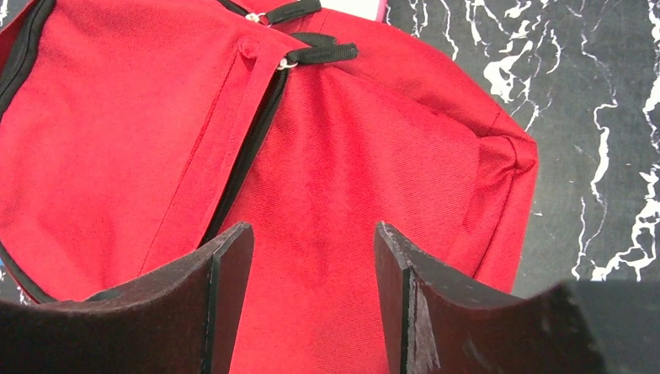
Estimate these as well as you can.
Query: Is the surface at (309, 237) set back farther from the camera than the surface at (28, 136)? True or false?
Result: False.
Query: Depth of the surface at (400, 317) from the viewer, in mm? No need to be exact.
Result: 95 mm.
Query: When you look at this photo, can you tell me which of the two, the surface at (460, 211) or the surface at (511, 54), is positioned farther away from the camera that took it?
Result: The surface at (511, 54).
Query: Estimate how far the surface at (368, 333) lies from the surface at (460, 211) in the physical scene. Use mm. No need to be exact.
Result: 97 mm.
